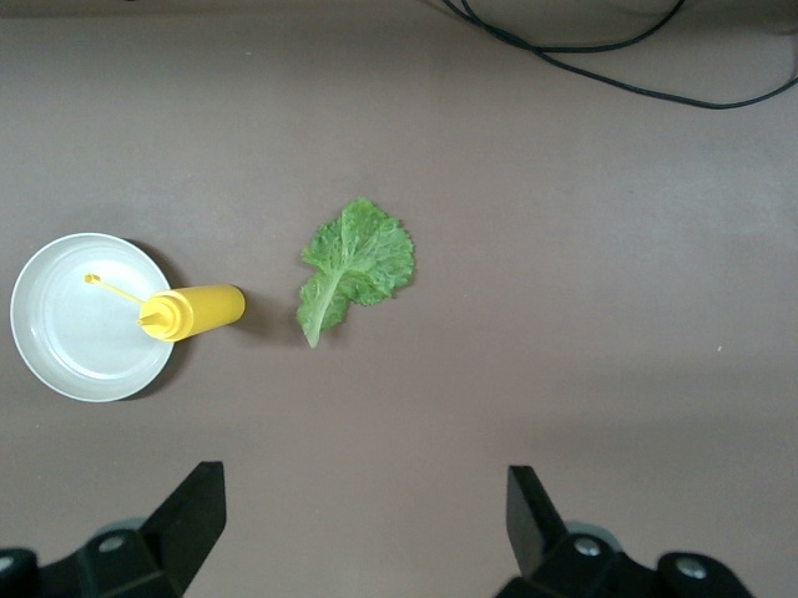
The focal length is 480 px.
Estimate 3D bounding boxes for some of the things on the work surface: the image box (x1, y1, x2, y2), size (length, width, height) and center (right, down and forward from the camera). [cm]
1. green lettuce leaf: [297, 198, 415, 348]; [15.8, 11.0, 2.3]; [-6.3, -3.6, 55.6] cm

